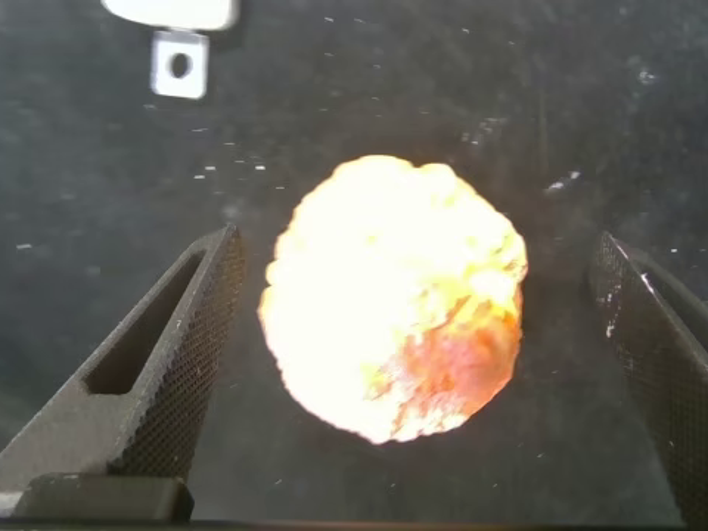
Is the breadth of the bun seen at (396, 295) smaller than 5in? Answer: Yep.
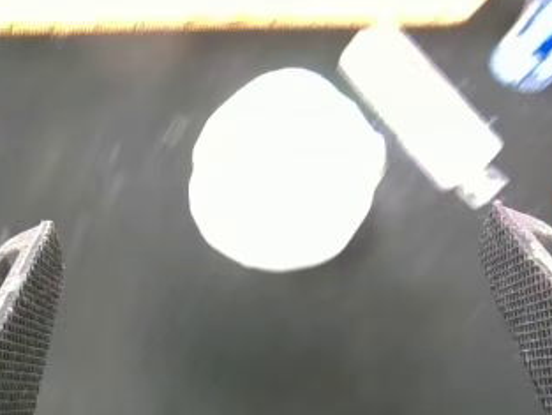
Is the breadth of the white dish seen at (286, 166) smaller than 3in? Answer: Nope.
